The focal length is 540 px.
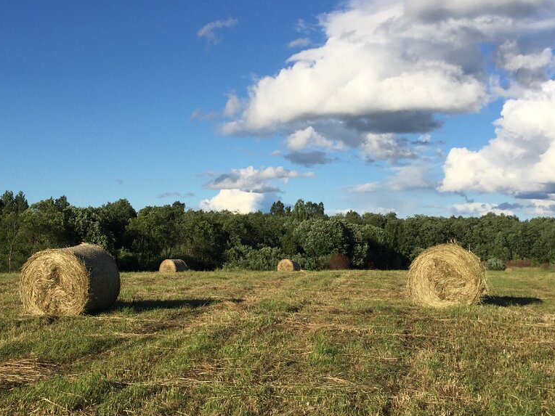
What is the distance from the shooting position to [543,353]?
30.8 ft

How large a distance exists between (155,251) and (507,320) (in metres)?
47.6

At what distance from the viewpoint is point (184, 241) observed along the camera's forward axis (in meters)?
59.6

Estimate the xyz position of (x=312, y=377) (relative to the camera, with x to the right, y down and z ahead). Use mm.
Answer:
(444, 2197, 6953)

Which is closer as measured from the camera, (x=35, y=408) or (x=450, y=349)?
(x=35, y=408)

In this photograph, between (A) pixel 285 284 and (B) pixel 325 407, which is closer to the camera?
(B) pixel 325 407

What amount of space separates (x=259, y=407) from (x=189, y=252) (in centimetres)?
5205

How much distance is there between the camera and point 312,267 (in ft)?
172

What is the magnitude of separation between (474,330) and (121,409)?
8.33 meters

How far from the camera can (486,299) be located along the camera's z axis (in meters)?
18.0

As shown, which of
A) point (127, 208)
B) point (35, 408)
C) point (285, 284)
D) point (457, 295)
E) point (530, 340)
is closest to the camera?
point (35, 408)

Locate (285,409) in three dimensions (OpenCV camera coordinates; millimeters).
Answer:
(75, 2128, 5649)

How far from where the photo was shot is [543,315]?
14.2 metres

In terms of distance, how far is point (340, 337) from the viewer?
9926 millimetres

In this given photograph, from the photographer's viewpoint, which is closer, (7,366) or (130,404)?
(130,404)

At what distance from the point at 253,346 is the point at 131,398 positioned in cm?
330

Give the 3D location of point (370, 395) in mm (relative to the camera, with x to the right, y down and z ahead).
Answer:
(1051, 2161, 6262)

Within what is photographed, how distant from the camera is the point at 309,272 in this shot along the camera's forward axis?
35928mm

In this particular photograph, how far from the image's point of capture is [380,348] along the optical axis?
9.04 meters

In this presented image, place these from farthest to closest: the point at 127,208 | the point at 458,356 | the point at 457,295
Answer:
the point at 127,208 > the point at 457,295 > the point at 458,356

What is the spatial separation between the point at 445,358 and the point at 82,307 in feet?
25.4

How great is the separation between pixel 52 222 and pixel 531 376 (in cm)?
4550

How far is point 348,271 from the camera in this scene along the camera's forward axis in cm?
3669
